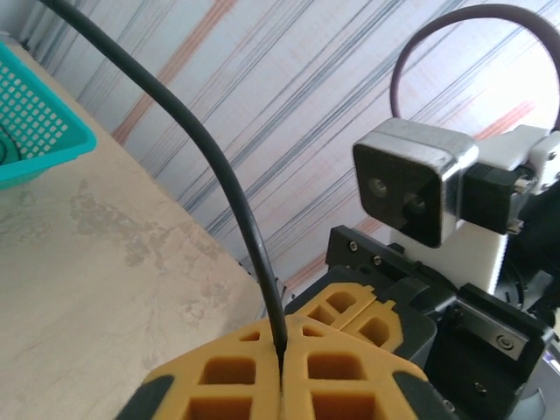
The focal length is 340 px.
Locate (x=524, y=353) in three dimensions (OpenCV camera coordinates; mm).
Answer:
(95, 56, 130)

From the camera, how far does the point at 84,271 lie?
46.1 centimetres

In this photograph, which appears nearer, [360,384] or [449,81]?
[360,384]

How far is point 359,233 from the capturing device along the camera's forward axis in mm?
183

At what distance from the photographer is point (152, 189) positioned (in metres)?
0.688

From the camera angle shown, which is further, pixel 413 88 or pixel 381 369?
pixel 413 88

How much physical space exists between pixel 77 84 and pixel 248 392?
0.871 m

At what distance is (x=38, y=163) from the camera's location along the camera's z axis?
38.5 centimetres

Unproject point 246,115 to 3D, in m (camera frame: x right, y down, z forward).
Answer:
(-0.063, -0.191, 0.709)

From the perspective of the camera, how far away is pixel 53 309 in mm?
400

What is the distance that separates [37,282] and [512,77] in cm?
80.5

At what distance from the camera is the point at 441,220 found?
128 millimetres

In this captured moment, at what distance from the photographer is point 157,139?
2.491ft

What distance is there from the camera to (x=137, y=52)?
2.302ft

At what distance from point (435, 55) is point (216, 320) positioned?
0.613m

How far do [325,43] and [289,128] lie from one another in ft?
0.564

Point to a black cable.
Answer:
(220, 166)

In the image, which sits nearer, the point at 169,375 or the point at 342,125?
the point at 169,375
